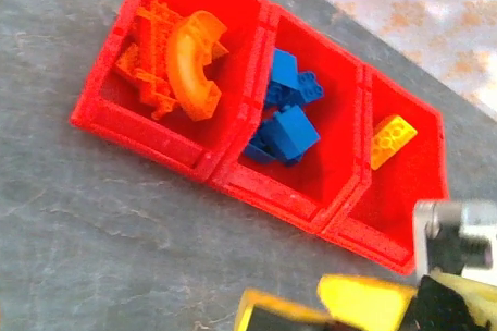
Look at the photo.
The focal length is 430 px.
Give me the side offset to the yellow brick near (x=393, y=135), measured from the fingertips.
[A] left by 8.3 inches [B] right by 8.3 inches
B
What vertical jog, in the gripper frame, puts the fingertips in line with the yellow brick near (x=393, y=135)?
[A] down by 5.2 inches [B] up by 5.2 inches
A
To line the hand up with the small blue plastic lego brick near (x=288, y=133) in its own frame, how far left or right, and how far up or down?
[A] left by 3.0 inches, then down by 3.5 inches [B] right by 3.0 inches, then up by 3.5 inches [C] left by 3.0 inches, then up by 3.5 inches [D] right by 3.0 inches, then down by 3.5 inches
D
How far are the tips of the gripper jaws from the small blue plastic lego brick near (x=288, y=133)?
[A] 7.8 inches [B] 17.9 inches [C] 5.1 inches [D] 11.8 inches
D
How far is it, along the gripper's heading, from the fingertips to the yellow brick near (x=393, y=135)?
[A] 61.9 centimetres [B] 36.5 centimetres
B
